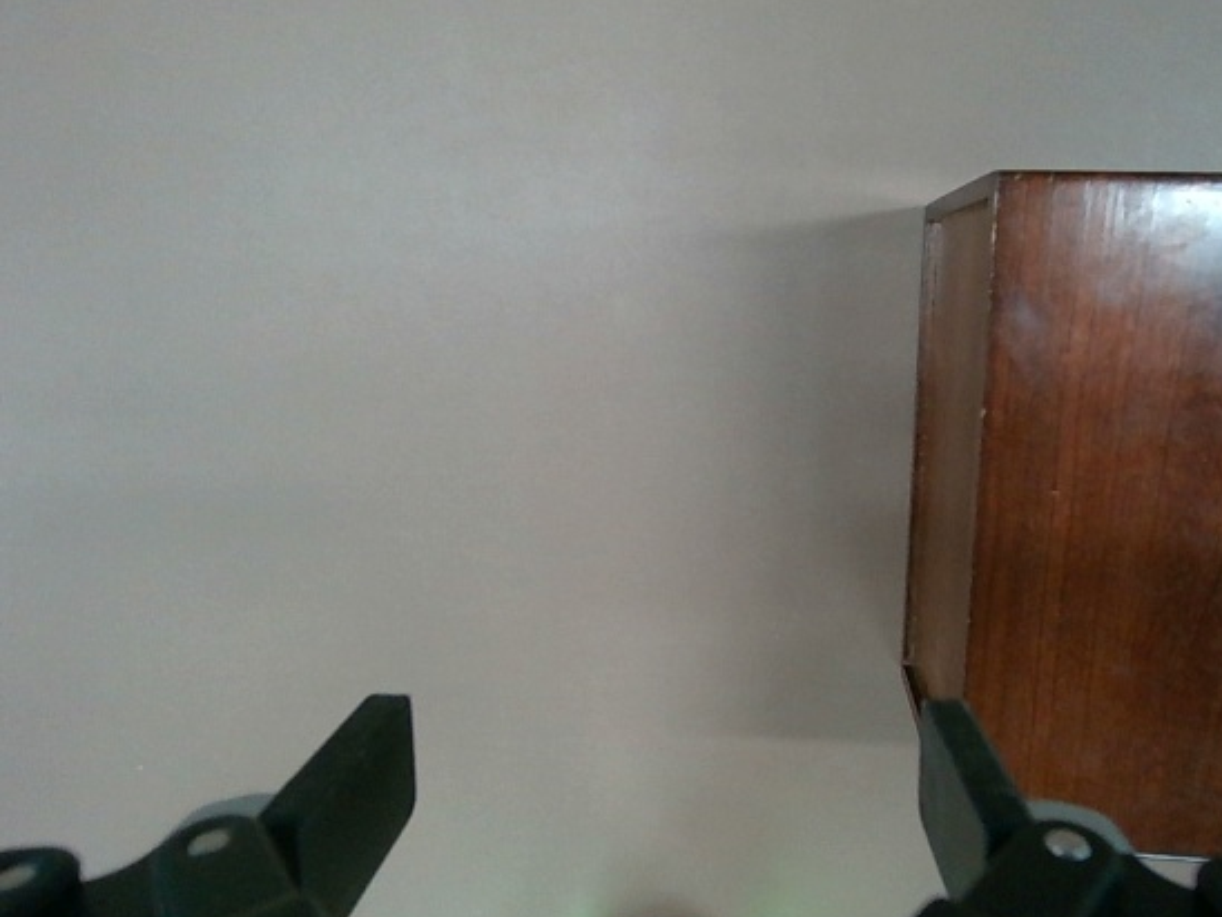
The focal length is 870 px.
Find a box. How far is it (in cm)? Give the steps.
Pixel: (1182, 520)
Endpoints: (1162, 852), (1172, 178)
Span in the image = √((1172 − 1162)² + (852 − 178)²) = 674 px
Real span ≈ 33.8 cm
Depth = focal length × real span ÷ span in the image = 870 × 33.8 ÷ 674 = 43.6 cm
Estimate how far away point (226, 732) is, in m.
0.719
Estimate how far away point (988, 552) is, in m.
0.426
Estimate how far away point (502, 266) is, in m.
0.639
